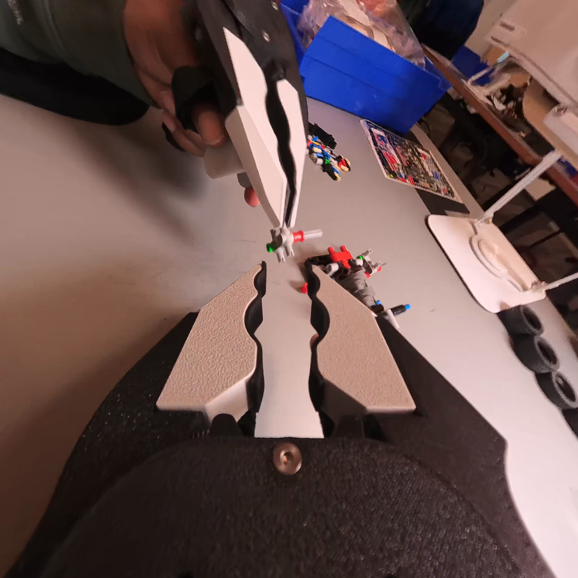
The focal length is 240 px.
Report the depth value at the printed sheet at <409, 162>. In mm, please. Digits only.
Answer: 470
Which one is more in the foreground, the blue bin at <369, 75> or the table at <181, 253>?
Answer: table
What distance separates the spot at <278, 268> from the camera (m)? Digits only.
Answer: 0.221
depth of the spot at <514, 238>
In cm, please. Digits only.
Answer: 171.9
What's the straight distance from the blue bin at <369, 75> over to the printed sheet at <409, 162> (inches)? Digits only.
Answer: 6.5
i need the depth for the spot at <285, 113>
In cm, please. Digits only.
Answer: 15.5
